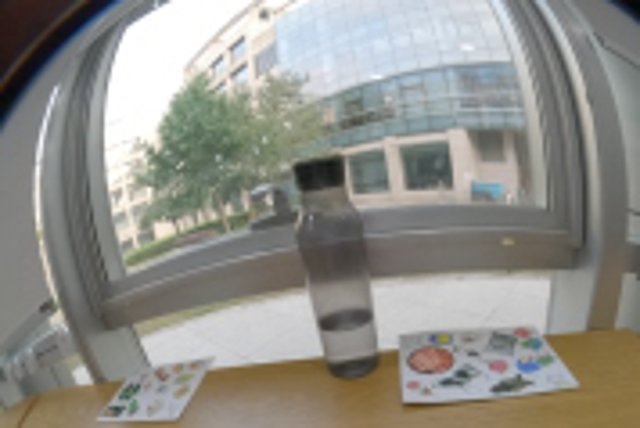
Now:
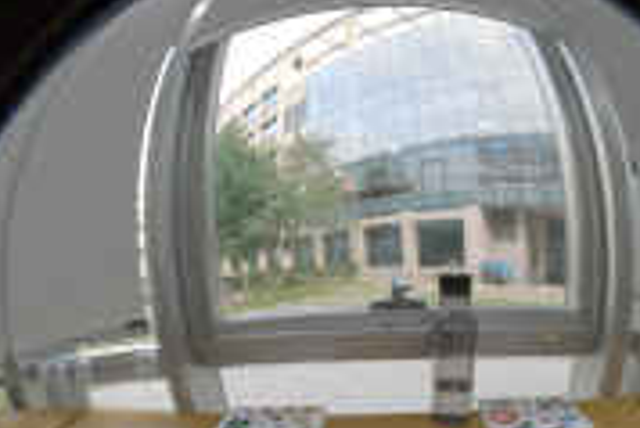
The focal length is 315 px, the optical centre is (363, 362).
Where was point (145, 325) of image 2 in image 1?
[52, 304]
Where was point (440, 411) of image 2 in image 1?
[330, 358]
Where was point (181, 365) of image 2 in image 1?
[85, 335]
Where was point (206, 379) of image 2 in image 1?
[118, 342]
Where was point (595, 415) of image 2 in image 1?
[576, 359]
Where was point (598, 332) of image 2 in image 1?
[582, 240]
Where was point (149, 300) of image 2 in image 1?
[50, 276]
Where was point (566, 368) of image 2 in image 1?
[543, 288]
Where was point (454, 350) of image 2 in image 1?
[334, 272]
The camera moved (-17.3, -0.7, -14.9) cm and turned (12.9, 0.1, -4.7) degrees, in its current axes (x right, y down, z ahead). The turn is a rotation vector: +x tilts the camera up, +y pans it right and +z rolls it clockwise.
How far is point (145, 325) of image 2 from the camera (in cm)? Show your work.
Same point in image 1: (52, 304)
Lens distortion: too large to triangulate
Estimated depth ≈ 53.5 cm
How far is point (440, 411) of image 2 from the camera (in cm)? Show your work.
Same point in image 1: (330, 358)
Lens distortion: small
Corrected for the turn = (330, 358) rotated by (-12.9, -0.1, 4.7) degrees = (326, 427)
Parallax in x = 326 - 440 = -114 px
Pixels from centre = 326 - 363 = -37 px
Depth = (focal length · move right - pixels from centre · move ahead) / parallax = (315 · (-17.3) - (-37) · (-14.9)) / (-114) = (-5449.5 - 551.3) / (-114) = -6000.8 / (-114) = 52.6 cm
